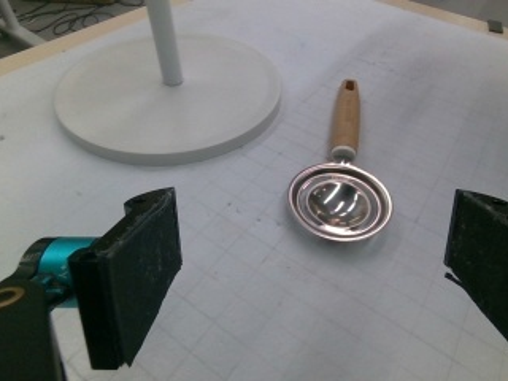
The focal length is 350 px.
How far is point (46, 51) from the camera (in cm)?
38.0
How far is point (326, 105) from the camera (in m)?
0.34
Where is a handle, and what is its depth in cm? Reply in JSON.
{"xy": [345, 116], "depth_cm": 29.8}
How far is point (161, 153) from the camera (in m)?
0.27
